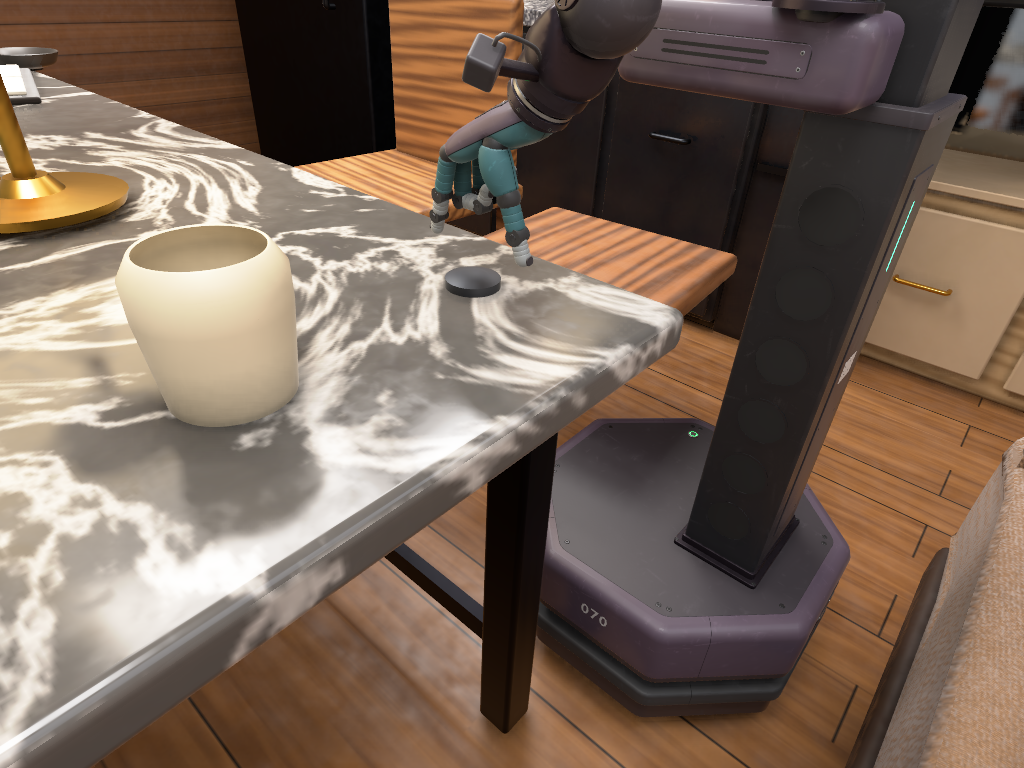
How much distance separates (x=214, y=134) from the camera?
337.1 cm

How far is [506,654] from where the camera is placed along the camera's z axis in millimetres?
871

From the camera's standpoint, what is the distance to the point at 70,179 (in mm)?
778

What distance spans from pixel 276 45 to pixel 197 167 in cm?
241.5

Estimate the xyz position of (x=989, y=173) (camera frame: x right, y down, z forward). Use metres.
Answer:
(1.389, -0.612, 1.820)

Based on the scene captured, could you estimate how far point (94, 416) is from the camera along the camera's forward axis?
0.427 m

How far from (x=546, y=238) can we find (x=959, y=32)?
0.895 meters

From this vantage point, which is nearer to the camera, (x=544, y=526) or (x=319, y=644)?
(x=544, y=526)

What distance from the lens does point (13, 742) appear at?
252mm

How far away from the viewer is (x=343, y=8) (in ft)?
8.244

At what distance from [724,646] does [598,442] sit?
43.4 centimetres

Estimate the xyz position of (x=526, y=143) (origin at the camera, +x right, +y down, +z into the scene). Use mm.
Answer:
(12, -206, 535)

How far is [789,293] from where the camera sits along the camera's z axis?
72.9 centimetres

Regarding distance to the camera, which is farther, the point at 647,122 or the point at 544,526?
the point at 647,122

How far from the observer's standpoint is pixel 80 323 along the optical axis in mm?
531

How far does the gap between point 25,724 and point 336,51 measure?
289.2 cm

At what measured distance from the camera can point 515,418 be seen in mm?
450

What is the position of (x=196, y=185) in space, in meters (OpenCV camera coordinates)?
(-0.433, -0.272, 0.858)

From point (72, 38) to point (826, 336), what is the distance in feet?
11.184

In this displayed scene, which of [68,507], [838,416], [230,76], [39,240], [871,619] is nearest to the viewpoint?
[68,507]

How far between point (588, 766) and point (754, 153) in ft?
5.366

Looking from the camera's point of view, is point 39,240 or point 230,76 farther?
point 230,76

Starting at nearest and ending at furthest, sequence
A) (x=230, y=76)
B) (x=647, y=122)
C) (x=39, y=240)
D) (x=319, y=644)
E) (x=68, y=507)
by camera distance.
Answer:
(x=68, y=507)
(x=39, y=240)
(x=319, y=644)
(x=647, y=122)
(x=230, y=76)
